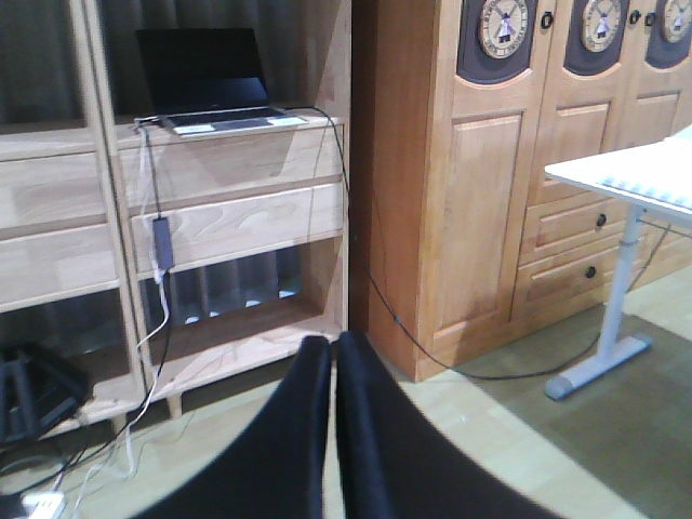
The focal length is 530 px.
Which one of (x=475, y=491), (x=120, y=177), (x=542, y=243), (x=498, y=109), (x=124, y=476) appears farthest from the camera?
(x=542, y=243)

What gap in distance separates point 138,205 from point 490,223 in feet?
3.068

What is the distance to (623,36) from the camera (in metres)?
1.541

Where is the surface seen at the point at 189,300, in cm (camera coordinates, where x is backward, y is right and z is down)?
(-173.8, -46.3, 20.0)

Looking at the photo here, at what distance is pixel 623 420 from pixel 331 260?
893 millimetres

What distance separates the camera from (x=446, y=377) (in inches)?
63.08

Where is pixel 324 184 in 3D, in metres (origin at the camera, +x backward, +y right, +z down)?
(-1.383, -0.021, -0.139)

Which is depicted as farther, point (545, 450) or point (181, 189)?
point (545, 450)

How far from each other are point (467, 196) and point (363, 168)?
1.010 feet

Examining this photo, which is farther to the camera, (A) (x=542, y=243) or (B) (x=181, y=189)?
(A) (x=542, y=243)

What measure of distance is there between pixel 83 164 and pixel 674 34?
1.735 meters

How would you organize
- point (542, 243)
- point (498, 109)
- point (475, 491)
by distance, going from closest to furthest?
1. point (475, 491)
2. point (498, 109)
3. point (542, 243)

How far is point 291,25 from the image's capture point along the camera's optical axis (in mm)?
1493

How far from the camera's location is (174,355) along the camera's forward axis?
1.521m

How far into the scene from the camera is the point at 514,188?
152.2 centimetres

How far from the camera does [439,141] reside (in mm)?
1307

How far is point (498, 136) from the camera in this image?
55.60 inches

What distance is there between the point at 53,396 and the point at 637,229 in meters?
1.534

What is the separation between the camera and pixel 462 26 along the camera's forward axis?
1.224 m

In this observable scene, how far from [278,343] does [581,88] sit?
1129mm

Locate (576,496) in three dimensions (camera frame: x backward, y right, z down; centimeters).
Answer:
(-120.7, 54.4, 57.7)

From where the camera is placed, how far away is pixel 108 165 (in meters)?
1.108

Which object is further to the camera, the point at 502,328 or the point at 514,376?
the point at 502,328
